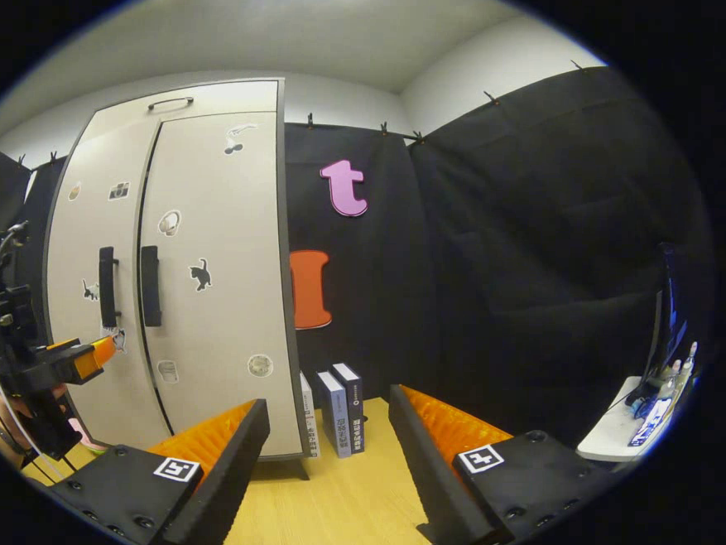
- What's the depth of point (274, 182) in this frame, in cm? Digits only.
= 44.0
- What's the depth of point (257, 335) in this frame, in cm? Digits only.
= 39.9
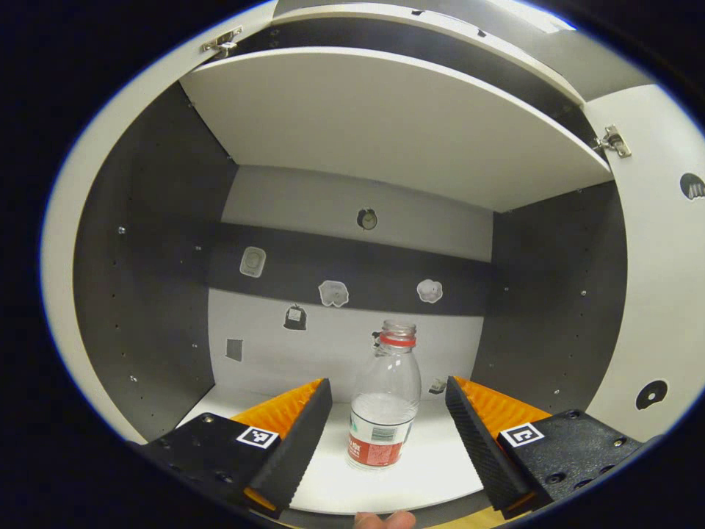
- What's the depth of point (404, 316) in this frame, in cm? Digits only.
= 36.4
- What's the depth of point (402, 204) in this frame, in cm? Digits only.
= 36.5
